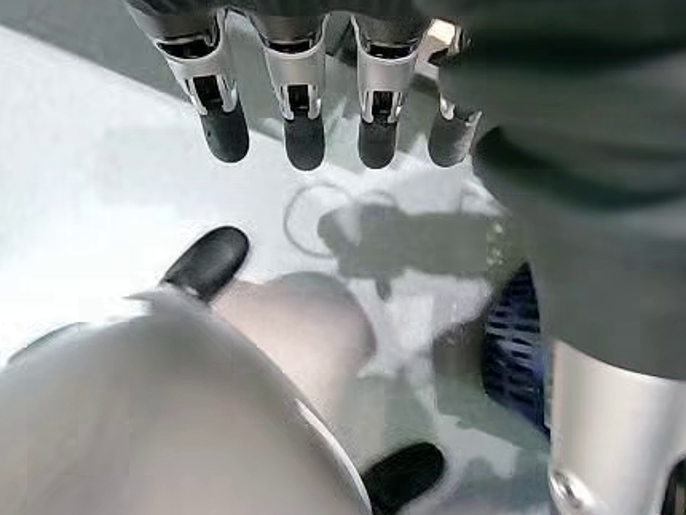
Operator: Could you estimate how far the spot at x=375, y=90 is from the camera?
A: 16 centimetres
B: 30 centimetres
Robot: A
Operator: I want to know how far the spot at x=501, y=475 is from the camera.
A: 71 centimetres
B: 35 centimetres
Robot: A
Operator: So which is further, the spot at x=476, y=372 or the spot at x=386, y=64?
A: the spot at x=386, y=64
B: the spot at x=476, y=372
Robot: B
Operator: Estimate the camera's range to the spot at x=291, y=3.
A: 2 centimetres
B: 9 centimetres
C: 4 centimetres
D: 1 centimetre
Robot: B
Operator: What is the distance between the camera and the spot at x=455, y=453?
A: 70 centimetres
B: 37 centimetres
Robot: A
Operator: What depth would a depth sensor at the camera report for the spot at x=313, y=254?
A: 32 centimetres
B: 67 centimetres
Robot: B
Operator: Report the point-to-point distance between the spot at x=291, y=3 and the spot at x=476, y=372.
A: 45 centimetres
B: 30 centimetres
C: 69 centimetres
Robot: C
